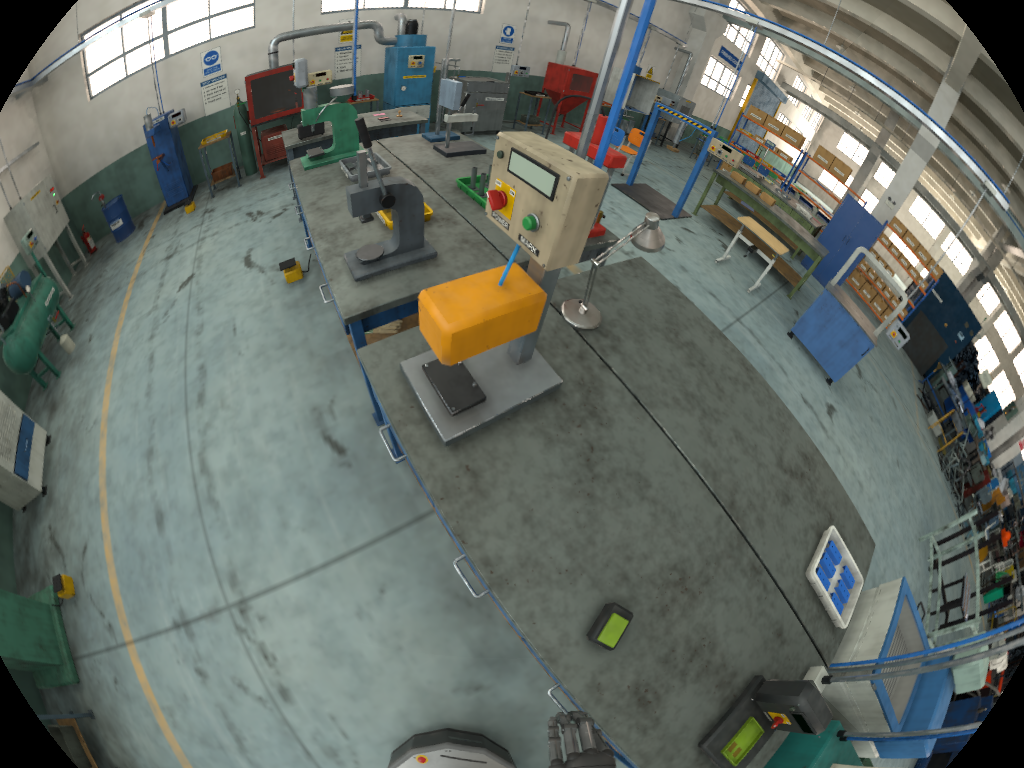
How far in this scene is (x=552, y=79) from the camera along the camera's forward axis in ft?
16.070

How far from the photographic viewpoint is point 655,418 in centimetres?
112.5

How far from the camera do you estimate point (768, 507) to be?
0.985m

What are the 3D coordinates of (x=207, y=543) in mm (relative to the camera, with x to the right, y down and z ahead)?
(-1640, 859, 1232)

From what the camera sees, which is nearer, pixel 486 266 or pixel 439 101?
pixel 486 266

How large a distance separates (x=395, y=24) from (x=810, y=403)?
7.669 meters

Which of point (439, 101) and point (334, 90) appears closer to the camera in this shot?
point (334, 90)

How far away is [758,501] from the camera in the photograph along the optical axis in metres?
0.994

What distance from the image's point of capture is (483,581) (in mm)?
791

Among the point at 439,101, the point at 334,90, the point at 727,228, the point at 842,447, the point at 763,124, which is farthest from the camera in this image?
the point at 763,124

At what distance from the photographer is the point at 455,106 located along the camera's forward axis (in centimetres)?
179.8

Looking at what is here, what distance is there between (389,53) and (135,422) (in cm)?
550.1

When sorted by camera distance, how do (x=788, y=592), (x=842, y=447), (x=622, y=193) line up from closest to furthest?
(x=788, y=592)
(x=842, y=447)
(x=622, y=193)

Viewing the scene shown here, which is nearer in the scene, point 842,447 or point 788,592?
point 788,592

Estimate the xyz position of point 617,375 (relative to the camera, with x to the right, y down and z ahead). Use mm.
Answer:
(375, -30, 1206)

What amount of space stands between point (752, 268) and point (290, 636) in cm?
598.5

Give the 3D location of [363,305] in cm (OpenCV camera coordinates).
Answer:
(-54.9, -29.0, 119.2)

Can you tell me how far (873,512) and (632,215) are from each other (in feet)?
14.729

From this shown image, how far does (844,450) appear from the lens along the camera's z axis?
7.760 ft

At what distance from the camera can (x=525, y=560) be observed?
31.78 inches

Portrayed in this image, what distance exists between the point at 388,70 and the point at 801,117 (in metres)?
23.357

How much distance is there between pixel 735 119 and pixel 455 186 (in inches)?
603.11

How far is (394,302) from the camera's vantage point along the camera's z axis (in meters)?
1.238
